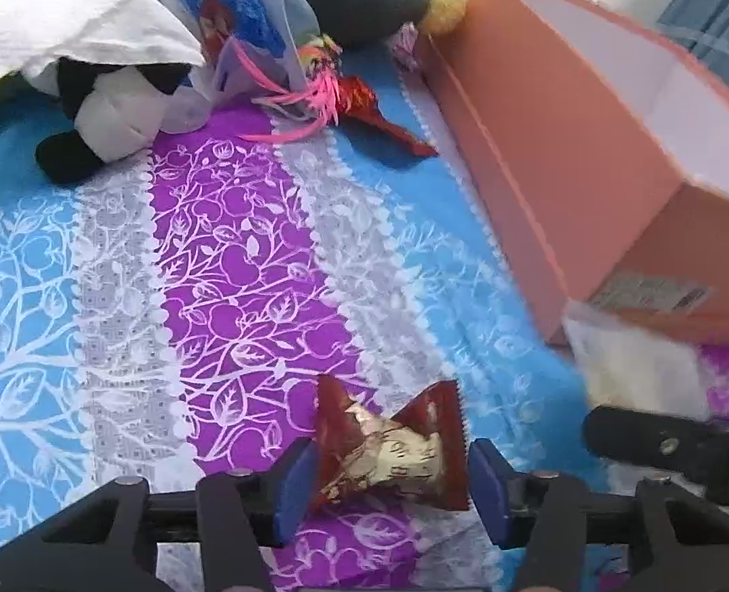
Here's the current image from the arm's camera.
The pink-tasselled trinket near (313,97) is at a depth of 300 mm.
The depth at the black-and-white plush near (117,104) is 228 mm.
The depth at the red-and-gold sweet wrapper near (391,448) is 144 mm.
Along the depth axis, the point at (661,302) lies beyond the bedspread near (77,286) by 42 mm.
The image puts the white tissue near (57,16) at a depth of 180 mm.
